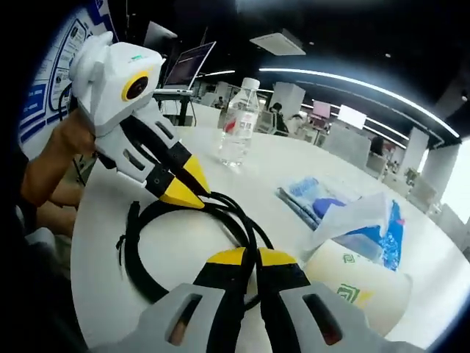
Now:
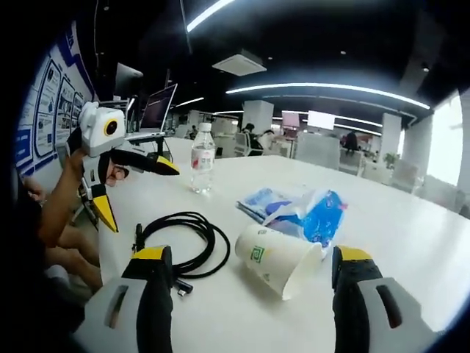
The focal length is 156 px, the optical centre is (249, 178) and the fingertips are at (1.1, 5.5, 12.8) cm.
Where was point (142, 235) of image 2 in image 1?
[138, 221]
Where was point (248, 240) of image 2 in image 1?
[329, 270]
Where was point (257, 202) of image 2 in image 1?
[302, 194]
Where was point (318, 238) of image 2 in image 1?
[384, 261]
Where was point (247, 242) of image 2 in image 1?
[327, 272]
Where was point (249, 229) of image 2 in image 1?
[328, 250]
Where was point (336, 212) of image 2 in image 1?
[397, 228]
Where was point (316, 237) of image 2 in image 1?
[383, 260]
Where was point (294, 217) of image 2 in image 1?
[371, 231]
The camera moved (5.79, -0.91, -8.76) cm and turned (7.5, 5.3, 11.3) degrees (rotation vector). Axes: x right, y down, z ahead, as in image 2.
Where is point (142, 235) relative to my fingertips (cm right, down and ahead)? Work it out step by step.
Same point in image 1: (138, 221)
Lens distortion: noticeable, but triangulation still works here
Without the rotation = (138, 221) rotated by (-7.5, -5.3, -11.3) degrees = (122, 274)
Disparity in y = 274 - 235 = 39 px
Pixels from centre = 274 - 178 = 96 px
Depth = (focal length · move down - pixels from centre · move ahead) / disparity = (156 · (-0.91) - 96 · (-8.76)) / 39 = (-141.96 - (-840.96)) / 39 = 699 / 39 = 17.9 cm
Right of the camera ≈ -15.8 cm
Down from the camera ≈ 8.4 cm
From the fingertips = (right, down, depth) - fingertips = (-15.8, 8.4, 17.9) - (1.1, 5.5, 12.8) = (-16.9, 2.9, 5.1) cm
Between the fingers? no
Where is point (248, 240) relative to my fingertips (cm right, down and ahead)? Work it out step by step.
Same point in image 1: (329, 270)
Lens distortion: too large to triangulate
Depth ≈ 16.4 cm
Right of the camera ≈ -0.2 cm
Down from the camera ≈ 6.9 cm
From the fingertips = (right, down, depth) - fingertips = (-0.2, 6.9, 16.4) - (1.1, 5.5, 12.8) = (-1.3, 1.4, 3.6) cm
Between the fingers? no
